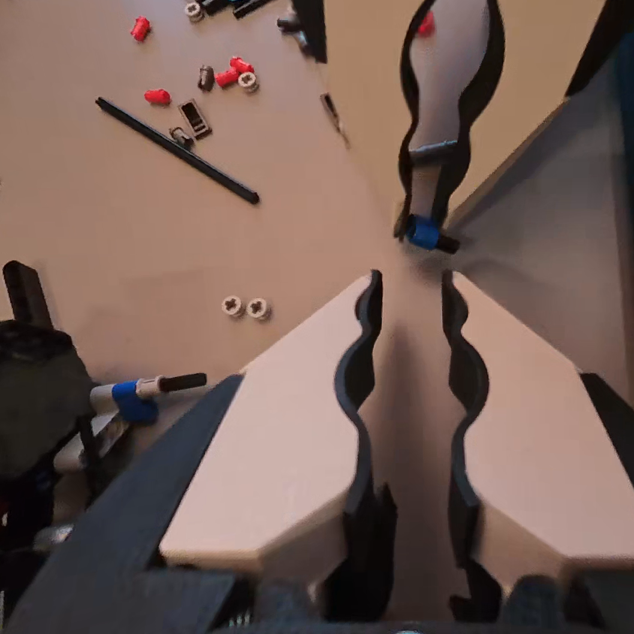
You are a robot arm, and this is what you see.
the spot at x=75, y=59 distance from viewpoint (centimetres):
26
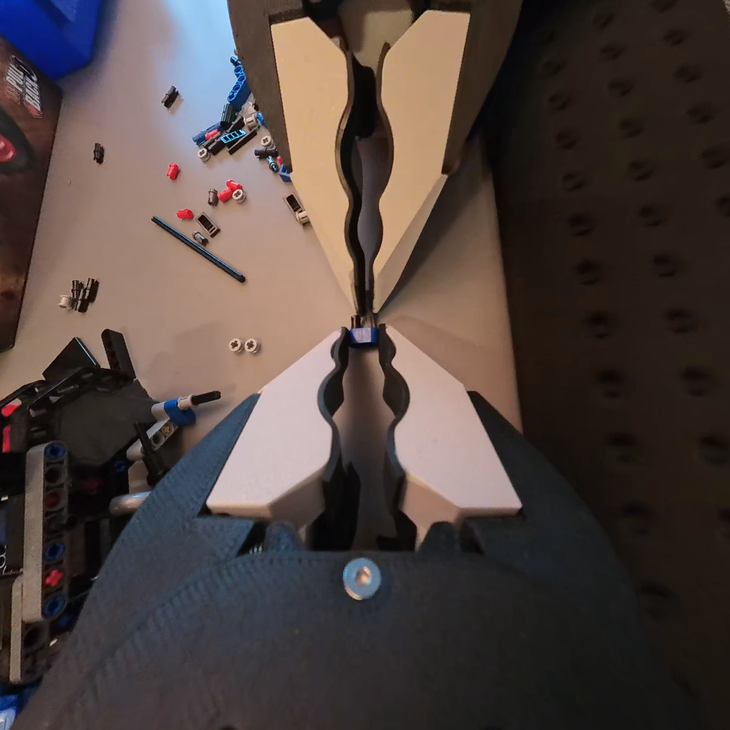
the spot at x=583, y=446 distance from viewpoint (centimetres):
11
